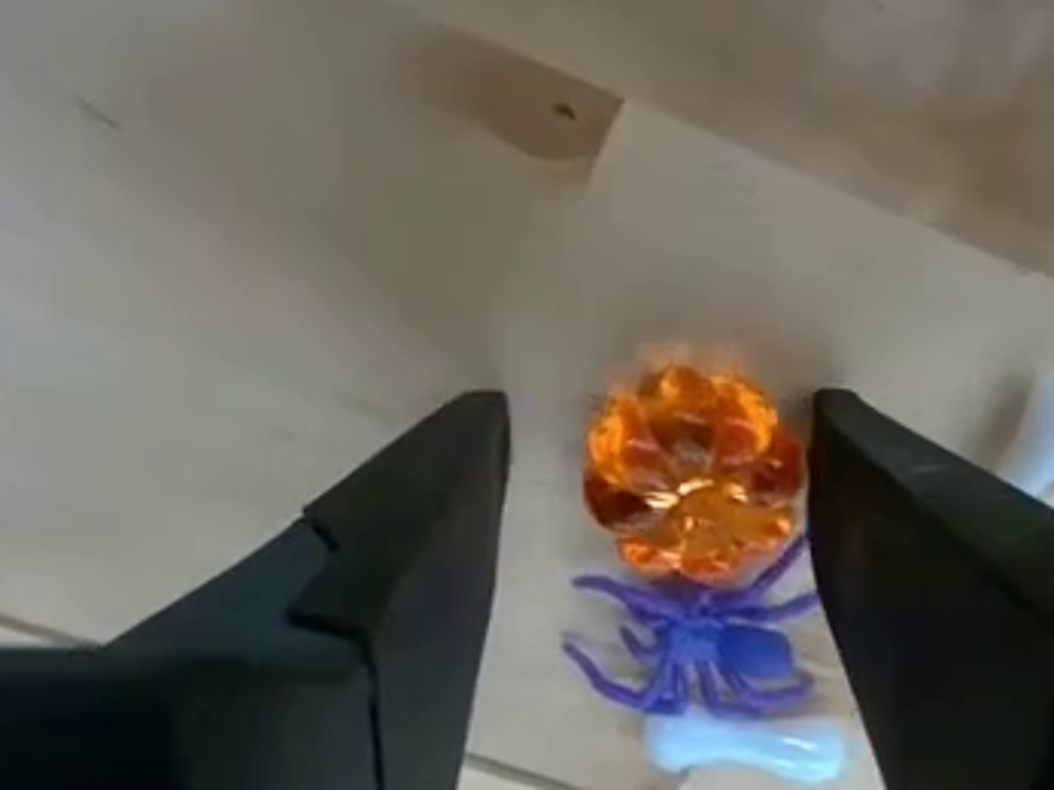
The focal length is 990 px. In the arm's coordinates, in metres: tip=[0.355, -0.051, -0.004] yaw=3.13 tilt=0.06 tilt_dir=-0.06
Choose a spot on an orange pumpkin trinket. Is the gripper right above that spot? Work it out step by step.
Orange pumpkin trinket: pixel (691, 469)
Where the gripper would land: (670, 442)
Offset right in the picture ≈ 0.002 m
Offset up in the picture ≈ -0.001 m
Picture right, in the arm's axes = (cos(yaw), sin(yaw)) = (cos(3.13), sin(3.13)) = (-1.000, 0.012)
Picture up, in the arm's axes = (-sin(yaw), cos(yaw)) = (-0.012, -1.000)
Move = offset right × picture right + offset up × picture up = 0.002 × (-1.000, 0.012) + (-0.001) × (-0.012, -1.000) = (-0.002, 0.001) m
Goal = tip + move = (0.355, -0.051) + (-0.002, 0.001) = (0.353, -0.050) m
Length of the move = √((-0.002)² + 0.001²) = 0.002 m
Lined up (within 0.02 m)? 0.002 < 0.02, so yes
